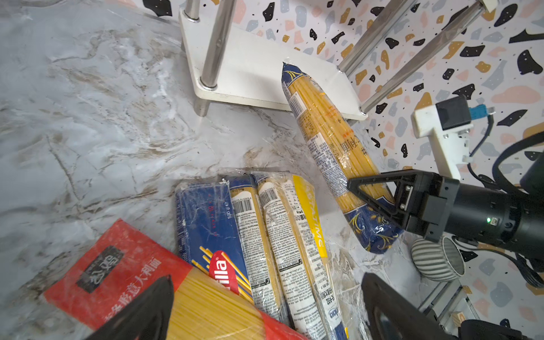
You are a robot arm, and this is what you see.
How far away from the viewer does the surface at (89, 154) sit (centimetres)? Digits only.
25.1
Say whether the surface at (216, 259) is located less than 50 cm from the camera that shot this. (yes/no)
yes
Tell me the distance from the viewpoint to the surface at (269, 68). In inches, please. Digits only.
16.4
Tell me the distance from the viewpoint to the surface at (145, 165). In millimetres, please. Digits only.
279
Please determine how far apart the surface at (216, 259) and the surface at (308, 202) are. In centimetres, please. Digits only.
19.2
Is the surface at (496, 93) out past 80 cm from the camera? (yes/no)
no
